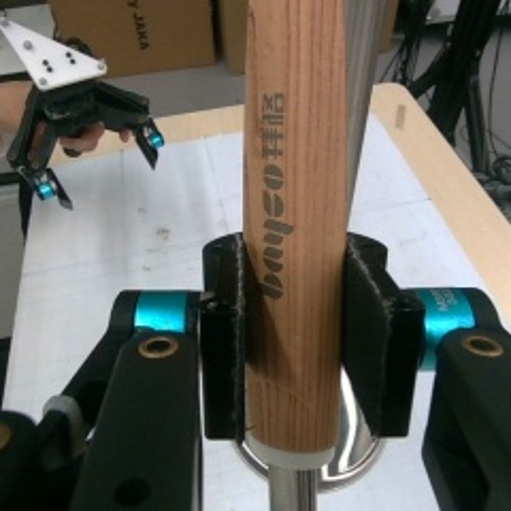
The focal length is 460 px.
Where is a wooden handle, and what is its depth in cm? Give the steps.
Location: (294, 133)
Edges: (243, 234), (343, 234)
Apparent span = 343 - 243 = 100 px
True span ≈ 2.0 cm
Distance from the camera = focal length · true span / apparent span = 460 · 2.0 / 100 = 9.2 cm
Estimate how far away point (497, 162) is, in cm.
145.6
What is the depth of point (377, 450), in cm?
39.0
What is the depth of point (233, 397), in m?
0.081
